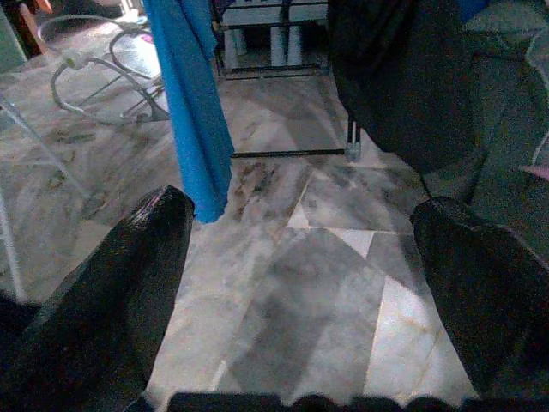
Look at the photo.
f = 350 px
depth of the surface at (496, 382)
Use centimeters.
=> 6.7 centimeters
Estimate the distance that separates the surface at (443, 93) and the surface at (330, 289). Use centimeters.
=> 50.7 centimeters
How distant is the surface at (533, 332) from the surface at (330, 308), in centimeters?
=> 76.9 centimeters
